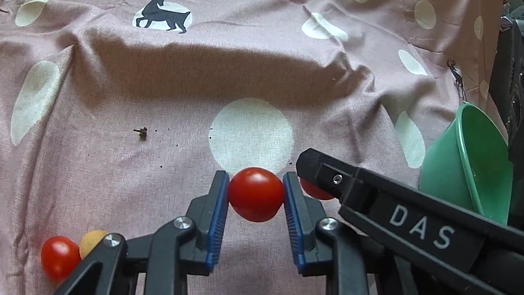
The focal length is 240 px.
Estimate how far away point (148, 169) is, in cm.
14.5
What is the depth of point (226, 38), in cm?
20.4
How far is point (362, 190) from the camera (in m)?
0.065
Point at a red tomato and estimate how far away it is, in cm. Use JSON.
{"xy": [254, 191], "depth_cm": 10.2}
